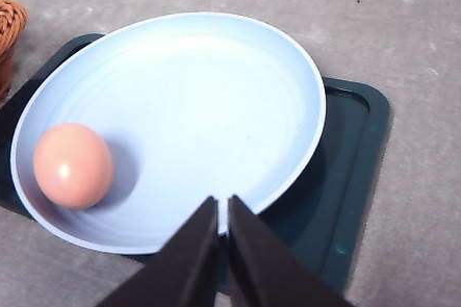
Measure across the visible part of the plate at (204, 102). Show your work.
Real size ≈ 19.2 cm
Edge pixels: (12, 173), (322, 89)
Size in pixels = √((322 - 12)² + (173 - 89)²) = 321 px
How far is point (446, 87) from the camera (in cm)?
31.9
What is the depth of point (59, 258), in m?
0.27
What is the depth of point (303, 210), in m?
0.27
